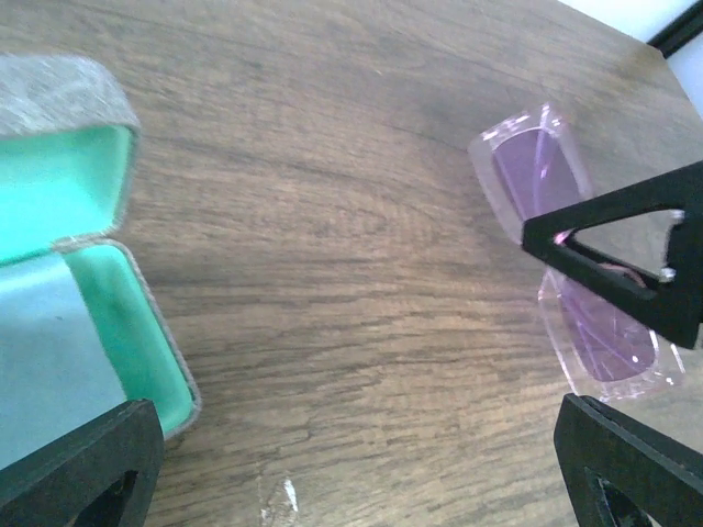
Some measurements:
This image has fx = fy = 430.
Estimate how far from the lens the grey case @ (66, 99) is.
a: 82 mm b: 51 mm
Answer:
a
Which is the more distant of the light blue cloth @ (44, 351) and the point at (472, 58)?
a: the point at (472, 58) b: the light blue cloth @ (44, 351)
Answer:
a
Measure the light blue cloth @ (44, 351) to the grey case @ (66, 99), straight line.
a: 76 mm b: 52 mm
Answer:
a
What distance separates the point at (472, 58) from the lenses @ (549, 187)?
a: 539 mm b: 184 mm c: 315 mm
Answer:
b
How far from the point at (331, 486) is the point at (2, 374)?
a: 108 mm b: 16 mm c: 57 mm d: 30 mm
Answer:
a
